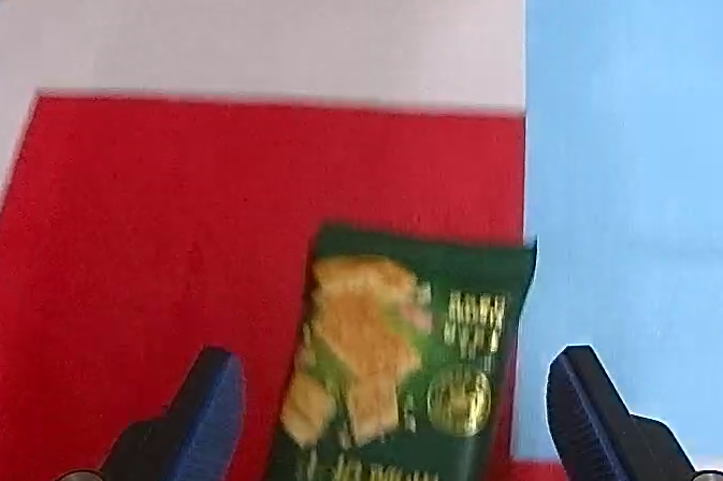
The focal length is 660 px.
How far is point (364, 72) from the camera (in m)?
0.188
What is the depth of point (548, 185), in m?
0.170
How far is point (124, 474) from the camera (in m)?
0.080
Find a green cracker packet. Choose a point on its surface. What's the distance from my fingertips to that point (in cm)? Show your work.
Where the fingertips would meet: pixel (400, 364), depth ≈ 12.9 cm
Green cracker packet: pixel (394, 389), depth ≈ 14.0 cm
Ahead = object depth − fingertip depth = 14.0 − 12.9 = 1.1 cm
Right of the fingertips ≈ -0.1 cm
Down from the fingertips ≈ 0.9 cm
Total distance = √(ahead² + right² + down²) = √(1.1² + (-0.1)² + 0.9²) = 1.4 cm
